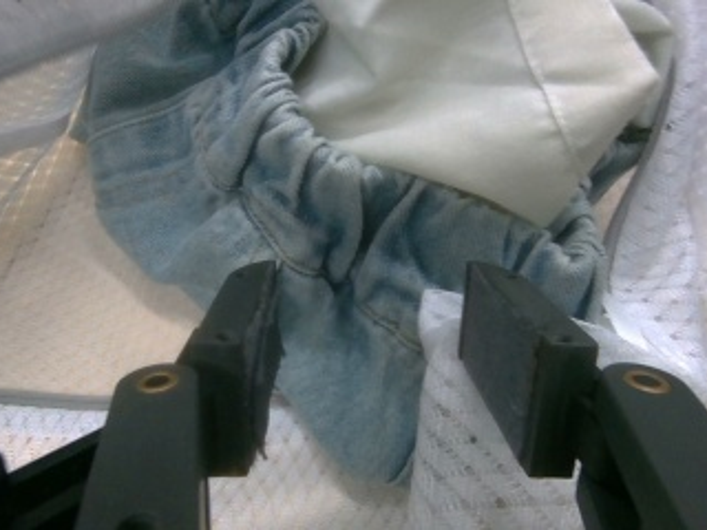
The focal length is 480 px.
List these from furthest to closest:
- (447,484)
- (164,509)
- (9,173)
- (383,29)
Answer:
(9,173)
(383,29)
(447,484)
(164,509)

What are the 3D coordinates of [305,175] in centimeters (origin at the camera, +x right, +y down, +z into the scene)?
(-1.2, -2.3, 12.4)

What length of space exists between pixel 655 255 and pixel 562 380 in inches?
5.25

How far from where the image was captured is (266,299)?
0.085 m

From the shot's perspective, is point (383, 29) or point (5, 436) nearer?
point (383, 29)

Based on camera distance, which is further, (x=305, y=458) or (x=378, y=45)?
(x=305, y=458)

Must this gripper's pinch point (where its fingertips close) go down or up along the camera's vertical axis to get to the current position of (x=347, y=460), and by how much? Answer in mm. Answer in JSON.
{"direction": "down", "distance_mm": 49}

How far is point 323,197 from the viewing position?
127mm

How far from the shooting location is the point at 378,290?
13.5cm

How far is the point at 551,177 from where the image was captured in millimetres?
111

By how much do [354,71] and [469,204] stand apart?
5.0cm

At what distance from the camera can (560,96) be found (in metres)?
0.107

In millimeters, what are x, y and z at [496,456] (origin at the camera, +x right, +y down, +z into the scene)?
(27, 36, 91)

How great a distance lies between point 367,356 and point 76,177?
16.8 cm

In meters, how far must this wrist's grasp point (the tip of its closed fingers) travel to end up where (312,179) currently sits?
0.033

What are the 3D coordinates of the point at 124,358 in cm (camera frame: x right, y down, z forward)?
(-8.6, 3.5, 17.6)

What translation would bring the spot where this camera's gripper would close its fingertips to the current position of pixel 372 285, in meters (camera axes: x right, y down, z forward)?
(0.003, -0.001, 0.023)

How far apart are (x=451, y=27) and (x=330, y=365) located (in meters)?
0.097

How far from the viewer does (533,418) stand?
0.237ft

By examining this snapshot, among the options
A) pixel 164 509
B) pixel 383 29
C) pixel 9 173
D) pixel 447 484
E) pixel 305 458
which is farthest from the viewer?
pixel 9 173

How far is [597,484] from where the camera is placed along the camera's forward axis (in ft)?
0.223

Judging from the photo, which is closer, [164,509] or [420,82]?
[164,509]

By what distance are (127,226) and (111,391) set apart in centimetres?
6.1

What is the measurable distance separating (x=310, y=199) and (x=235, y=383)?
7.0 cm

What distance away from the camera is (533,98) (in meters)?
0.109

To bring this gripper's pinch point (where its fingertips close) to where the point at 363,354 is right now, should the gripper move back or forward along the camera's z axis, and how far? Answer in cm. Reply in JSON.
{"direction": "forward", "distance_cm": 2.8}

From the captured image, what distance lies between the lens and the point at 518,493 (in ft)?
0.295
